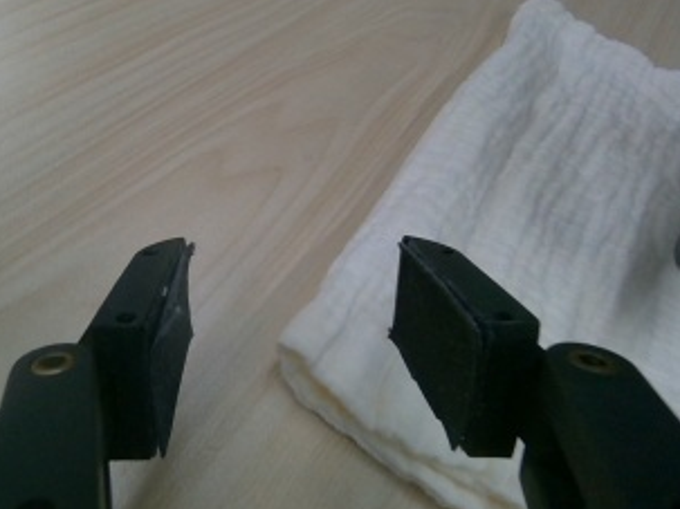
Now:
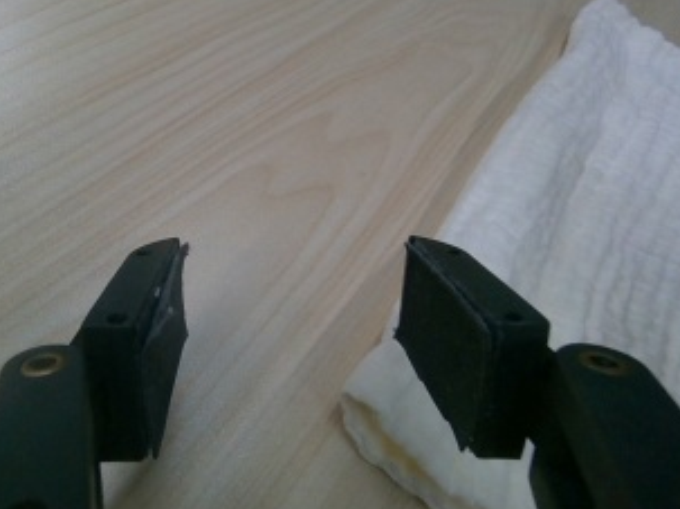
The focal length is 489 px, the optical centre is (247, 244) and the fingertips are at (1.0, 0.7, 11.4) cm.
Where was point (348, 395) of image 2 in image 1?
[282, 345]
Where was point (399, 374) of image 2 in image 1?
[329, 325]
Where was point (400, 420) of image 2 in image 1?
[327, 364]
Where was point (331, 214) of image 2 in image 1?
[278, 193]
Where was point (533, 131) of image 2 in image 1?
[464, 114]
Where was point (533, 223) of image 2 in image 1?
[460, 195]
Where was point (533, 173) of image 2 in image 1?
[462, 152]
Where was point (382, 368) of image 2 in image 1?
[313, 320]
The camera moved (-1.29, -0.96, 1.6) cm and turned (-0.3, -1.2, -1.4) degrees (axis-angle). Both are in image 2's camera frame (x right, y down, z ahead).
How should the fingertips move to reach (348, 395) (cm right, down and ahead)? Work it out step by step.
In image 1: (282, 345)
Lens distortion: small
Without the rotation = (282, 345) rotated by (0.3, 1.2, 1.4) degrees = (290, 343)
Disparity in x = 290 - 348 = -58 px
Pixels from centre = 290 - 247 = 43 px
Depth = (focal length * move right - pixels from centre * move ahead) / disparity = (489 * (-1.29) - 43 * 1.6) / (-58) = (-630.81 - 68.8) / (-58) = -699.61 / (-58) = 12.1 cm
Right of the camera = (x - centre x) * depth / focal length = (348 - 247) * 12.1 / 489 = 2.5 cm
Down from the camera = (y - centre y) * depth / focal length = (395 - 244) * 12.1 / 489 = 3.7 cm
From the fingertips = (right, down, depth) - fingertips = (2.5, 3.7, 12.1) - (1.0, 0.7, 11.4) = (1.5, 3.0, 0.7) cm
Between the fingers? no
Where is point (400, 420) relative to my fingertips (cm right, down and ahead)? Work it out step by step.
In image 1: (327, 364)
Lens distortion: small
Without the rotation = (327, 364) rotated by (0.3, 1.2, 1.4) degrees = (335, 364)
Disparity in x = 335 - 400 = -65 px
Pixels from centre = 335 - 247 = 88 px
Depth = (focal length * move right - pixels from centre * move ahead) / disparity = (489 * (-1.29) - 88 * 1.6) / (-65) = (-630.81 - 140.8) / (-65) = -771.61 / (-65) = 11.9 cm
Right of the camera = (x - centre x) * depth / focal length = (400 - 247) * 11.9 / 489 = 3.7 cm
Down from the camera = (y - centre y) * depth / focal length = (420 - 244) * 11.9 / 489 = 4.3 cm
From the fingertips = (right, down, depth) - fingertips = (3.7, 4.3, 11.9) - (1.0, 0.7, 11.4) = (2.7, 3.6, 0.5) cm
Between the fingers? no
